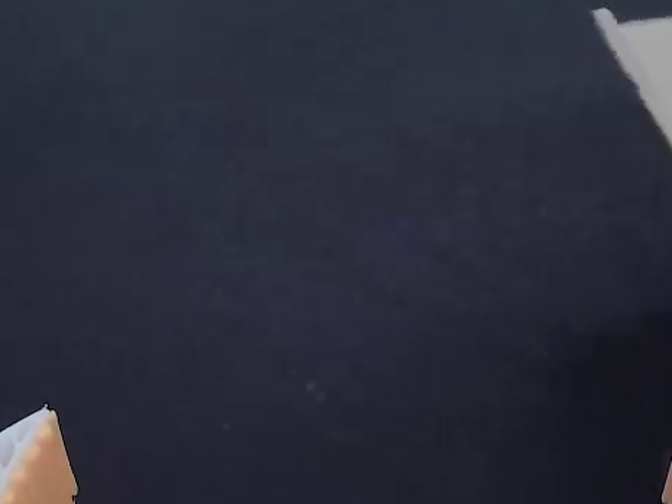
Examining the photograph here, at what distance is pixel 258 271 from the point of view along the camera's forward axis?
1.191 ft

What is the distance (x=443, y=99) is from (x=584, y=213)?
96 millimetres

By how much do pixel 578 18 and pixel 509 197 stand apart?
0.453ft

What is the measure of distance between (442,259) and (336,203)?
5.8cm

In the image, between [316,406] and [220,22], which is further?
[220,22]

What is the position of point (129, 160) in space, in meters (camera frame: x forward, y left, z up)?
(0.409, 0.110, 0.050)

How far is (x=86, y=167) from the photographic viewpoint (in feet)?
1.349

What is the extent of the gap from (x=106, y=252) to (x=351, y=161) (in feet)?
0.421

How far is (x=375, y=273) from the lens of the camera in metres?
0.355

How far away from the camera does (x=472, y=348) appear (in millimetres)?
331

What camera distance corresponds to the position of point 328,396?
12.92 inches

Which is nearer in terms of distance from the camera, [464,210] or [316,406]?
[316,406]

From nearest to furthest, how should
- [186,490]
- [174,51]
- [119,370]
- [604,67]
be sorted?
[186,490] < [119,370] < [604,67] < [174,51]

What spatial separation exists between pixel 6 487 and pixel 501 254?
10.89 inches

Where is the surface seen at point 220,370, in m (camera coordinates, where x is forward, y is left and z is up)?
(0.340, 0.050, -0.050)

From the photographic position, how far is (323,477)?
311mm

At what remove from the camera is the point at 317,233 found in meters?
0.369

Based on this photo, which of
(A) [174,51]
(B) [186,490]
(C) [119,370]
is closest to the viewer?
(B) [186,490]

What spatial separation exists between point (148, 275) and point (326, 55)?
6.16 inches

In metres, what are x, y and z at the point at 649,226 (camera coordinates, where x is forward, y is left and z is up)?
(0.350, -0.146, 0.013)

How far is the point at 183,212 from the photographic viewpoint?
1.266 ft

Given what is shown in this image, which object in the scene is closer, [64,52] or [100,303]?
[100,303]

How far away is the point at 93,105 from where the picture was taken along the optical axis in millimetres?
435
